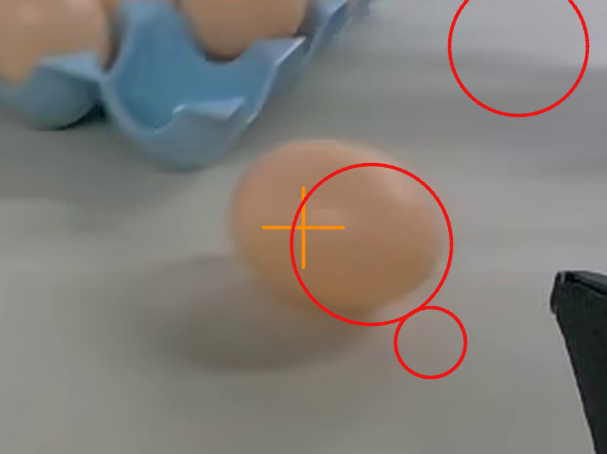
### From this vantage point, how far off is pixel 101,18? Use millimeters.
259 millimetres.

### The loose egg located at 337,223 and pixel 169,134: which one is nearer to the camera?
The loose egg located at 337,223.

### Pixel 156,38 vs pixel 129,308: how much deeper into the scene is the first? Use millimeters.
67 millimetres.

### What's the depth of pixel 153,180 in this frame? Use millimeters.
253 millimetres.

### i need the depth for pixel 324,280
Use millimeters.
197 millimetres.

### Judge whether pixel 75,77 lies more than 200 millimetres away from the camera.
Yep.

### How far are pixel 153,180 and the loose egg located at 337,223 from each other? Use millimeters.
80 millimetres.

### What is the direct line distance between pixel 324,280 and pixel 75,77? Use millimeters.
103 millimetres.

